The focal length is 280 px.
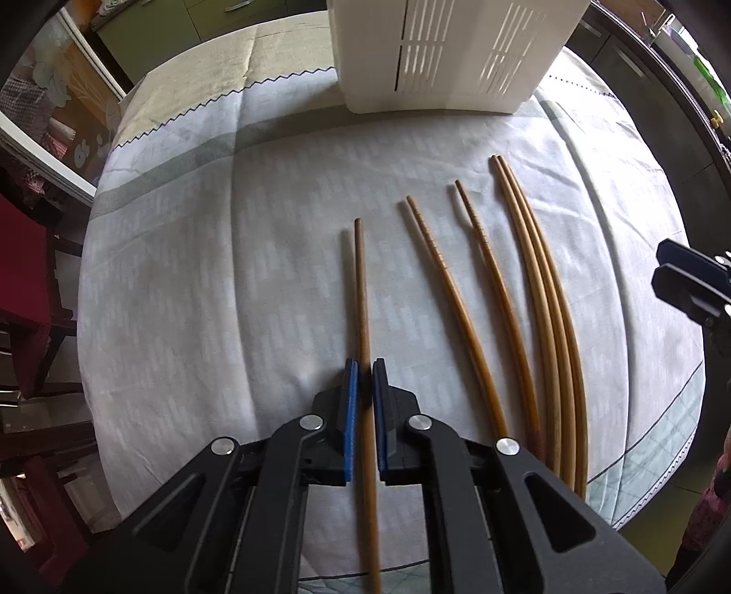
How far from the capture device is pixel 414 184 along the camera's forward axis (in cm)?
14.5

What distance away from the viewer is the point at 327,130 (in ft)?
0.495

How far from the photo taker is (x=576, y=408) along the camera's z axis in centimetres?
12.0

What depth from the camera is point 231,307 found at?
13.3cm

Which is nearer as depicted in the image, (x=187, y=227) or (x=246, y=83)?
(x=187, y=227)

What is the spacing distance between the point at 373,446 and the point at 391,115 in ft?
0.628

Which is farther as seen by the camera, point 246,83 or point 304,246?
point 246,83

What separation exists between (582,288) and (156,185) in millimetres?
291

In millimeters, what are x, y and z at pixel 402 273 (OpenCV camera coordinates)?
(19, -13, 137)

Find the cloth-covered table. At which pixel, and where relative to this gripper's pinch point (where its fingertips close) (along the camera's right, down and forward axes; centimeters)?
(182,273), offset (-10.2, -4.9, 0.5)

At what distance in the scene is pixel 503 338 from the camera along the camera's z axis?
132mm

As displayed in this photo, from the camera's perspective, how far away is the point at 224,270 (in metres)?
0.136

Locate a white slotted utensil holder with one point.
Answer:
(448,50)

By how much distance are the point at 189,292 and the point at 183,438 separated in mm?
84

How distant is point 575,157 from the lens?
0.152m

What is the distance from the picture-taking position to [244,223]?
0.461ft

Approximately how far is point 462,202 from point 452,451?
127 millimetres

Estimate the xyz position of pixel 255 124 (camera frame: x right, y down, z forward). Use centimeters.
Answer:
(-7.3, -11.8, 15.2)
